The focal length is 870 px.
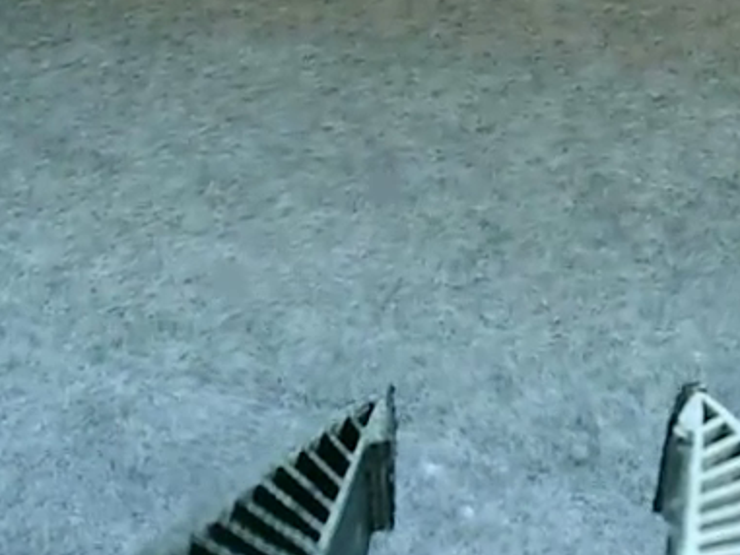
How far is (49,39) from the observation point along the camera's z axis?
0.45m

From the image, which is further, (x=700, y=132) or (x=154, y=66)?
(x=154, y=66)

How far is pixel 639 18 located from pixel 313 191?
197 millimetres

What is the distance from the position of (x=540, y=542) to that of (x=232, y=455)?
0.09 meters

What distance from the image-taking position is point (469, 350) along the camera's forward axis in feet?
0.92

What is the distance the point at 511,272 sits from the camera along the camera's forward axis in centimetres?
30.3

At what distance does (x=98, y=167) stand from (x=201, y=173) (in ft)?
0.14

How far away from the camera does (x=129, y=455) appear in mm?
261

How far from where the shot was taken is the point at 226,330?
0.29 m

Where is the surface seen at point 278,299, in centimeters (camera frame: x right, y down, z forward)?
(-3.1, 0.8, 30.3)

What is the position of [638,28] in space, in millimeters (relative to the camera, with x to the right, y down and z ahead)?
(129, -121, 419)

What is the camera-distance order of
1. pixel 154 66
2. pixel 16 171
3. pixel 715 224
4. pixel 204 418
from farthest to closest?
pixel 154 66
pixel 16 171
pixel 715 224
pixel 204 418

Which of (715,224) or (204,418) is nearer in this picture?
(204,418)

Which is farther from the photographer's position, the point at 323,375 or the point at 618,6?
the point at 618,6

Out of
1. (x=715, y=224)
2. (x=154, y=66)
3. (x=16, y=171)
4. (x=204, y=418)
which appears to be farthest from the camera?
(x=154, y=66)

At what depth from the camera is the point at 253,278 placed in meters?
0.31

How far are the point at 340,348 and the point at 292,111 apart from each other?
14.3cm

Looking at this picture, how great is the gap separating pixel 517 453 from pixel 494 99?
0.613 ft

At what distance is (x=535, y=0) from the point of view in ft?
1.46

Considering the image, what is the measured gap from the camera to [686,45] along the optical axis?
404 mm

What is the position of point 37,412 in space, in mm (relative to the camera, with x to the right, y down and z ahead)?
(-101, 41, 276)

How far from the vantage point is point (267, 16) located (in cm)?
45.2

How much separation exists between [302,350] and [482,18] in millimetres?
230
